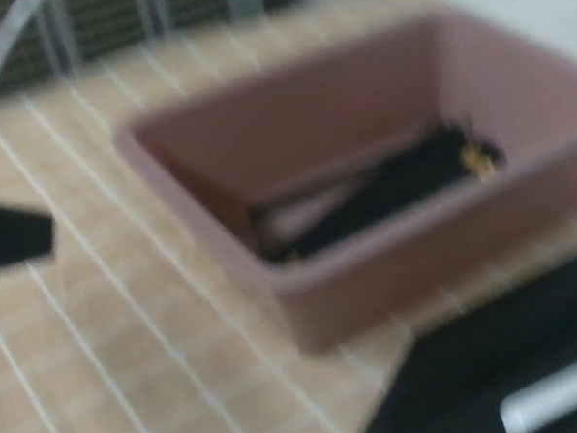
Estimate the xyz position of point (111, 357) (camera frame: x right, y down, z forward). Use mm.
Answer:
(-105, 85, 554)

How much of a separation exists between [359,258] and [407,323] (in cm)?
8.0

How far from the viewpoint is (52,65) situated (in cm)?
107.7

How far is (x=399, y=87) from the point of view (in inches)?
27.20

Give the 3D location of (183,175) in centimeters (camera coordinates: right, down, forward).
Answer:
(-7.4, -2.9, 64.6)

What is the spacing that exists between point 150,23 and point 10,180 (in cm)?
44.0

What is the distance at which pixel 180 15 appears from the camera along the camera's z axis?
1140mm

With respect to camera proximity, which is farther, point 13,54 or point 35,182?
point 13,54

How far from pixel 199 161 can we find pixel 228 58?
0.241m

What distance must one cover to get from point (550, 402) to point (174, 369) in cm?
21.9

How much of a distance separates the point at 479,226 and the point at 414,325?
7.3 centimetres

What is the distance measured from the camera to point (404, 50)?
2.212 ft

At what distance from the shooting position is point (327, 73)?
0.658 meters

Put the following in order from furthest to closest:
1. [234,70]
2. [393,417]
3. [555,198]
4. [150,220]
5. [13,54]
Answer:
[13,54], [234,70], [150,220], [555,198], [393,417]

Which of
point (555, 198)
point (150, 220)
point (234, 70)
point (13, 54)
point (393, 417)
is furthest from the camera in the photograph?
point (13, 54)

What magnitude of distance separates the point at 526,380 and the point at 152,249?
281 mm

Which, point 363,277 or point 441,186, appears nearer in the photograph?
point 363,277

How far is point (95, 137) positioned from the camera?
2.543ft

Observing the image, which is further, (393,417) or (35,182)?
(35,182)

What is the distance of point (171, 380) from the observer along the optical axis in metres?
0.529

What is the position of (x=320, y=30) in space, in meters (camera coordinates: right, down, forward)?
(0.033, -0.190, 0.896)

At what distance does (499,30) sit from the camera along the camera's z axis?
2.028ft

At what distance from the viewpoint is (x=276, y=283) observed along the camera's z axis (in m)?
0.469
